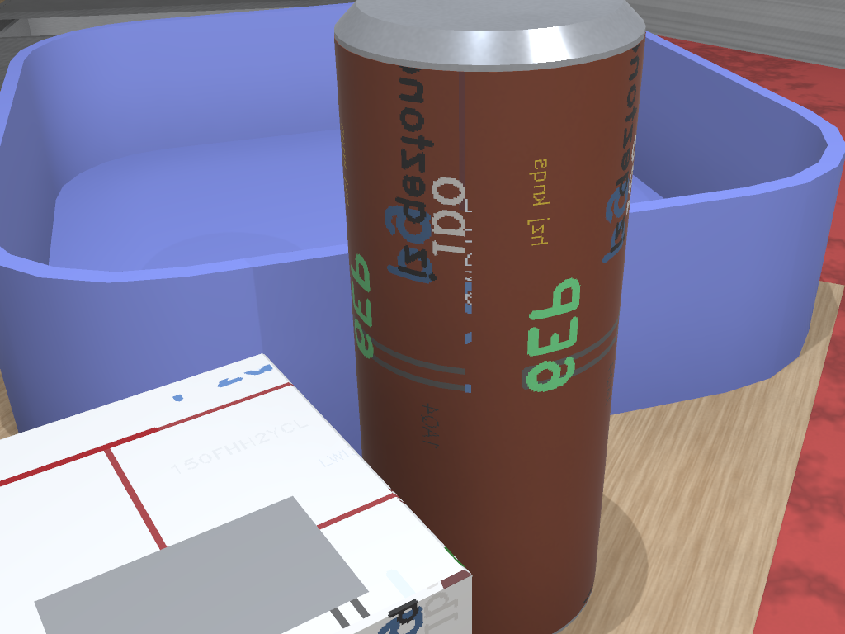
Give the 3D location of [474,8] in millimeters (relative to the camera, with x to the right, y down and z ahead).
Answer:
(8, -50, 157)

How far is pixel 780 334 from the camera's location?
0.29m

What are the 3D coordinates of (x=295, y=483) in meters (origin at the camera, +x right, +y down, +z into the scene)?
(-0.020, 0.025, 0.147)

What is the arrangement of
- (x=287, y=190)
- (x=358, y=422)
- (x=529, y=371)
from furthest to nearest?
(x=287, y=190)
(x=358, y=422)
(x=529, y=371)

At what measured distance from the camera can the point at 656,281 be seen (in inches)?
10.47

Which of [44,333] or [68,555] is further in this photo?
[44,333]

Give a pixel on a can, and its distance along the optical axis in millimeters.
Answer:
(491,276), 160 millimeters

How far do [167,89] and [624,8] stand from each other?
0.36 metres

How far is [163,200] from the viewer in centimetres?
42.6

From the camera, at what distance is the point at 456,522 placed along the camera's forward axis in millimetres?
188

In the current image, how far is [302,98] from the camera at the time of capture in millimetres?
490

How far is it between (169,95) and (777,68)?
0.37 metres

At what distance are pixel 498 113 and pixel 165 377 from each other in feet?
0.42

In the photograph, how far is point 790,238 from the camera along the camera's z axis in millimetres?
275

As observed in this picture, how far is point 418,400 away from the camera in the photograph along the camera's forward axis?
177 millimetres

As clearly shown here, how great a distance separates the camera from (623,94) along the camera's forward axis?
15.5cm

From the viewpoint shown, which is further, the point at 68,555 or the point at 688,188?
the point at 688,188

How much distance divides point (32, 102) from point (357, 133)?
0.29m
